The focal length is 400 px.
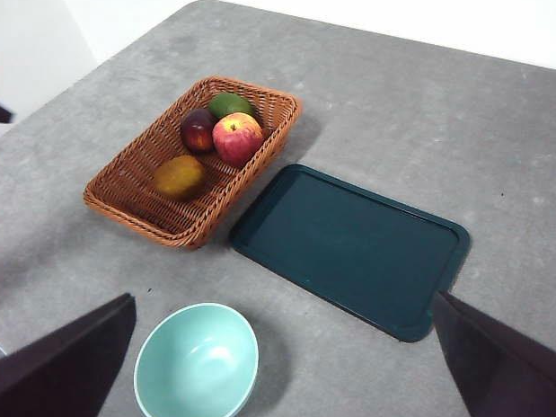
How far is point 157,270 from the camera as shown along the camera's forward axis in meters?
0.522

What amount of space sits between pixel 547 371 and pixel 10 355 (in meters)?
0.109

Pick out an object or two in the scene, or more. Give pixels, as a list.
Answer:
- wicker basket (133,209)

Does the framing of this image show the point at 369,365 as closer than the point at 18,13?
Yes

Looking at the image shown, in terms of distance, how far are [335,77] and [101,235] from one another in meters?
0.460

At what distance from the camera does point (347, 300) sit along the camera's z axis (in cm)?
45.4

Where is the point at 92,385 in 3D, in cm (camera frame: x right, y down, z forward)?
(-4.6, 4.4, 10.1)

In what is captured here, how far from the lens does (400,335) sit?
0.421 meters

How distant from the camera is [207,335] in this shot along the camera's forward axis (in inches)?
17.15

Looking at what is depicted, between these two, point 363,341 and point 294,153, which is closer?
point 363,341

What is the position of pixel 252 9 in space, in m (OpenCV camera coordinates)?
(-0.056, -0.444, 0.907)

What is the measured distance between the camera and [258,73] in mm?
755

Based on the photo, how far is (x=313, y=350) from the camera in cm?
43.1

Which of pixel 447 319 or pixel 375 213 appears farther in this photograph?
pixel 375 213

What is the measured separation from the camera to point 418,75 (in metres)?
0.683

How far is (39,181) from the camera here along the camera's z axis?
0.659m

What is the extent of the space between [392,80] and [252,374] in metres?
0.530

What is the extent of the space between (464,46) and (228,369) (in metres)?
0.653
